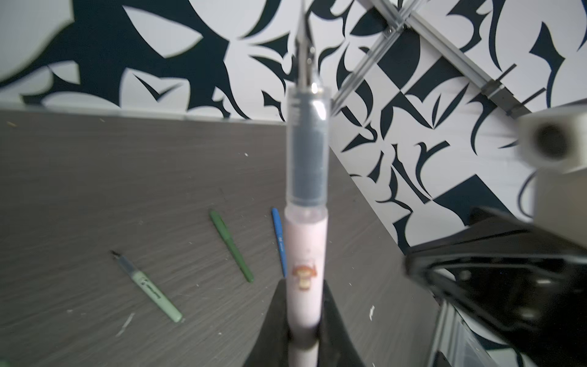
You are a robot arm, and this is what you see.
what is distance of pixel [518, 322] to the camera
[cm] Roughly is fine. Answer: 12
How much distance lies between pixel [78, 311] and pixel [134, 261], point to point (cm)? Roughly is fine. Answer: 6
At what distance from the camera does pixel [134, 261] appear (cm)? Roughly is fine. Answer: 28
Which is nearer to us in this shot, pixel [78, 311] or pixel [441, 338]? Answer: pixel [78, 311]
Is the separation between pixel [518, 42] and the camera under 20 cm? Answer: no
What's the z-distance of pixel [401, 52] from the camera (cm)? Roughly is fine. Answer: 67
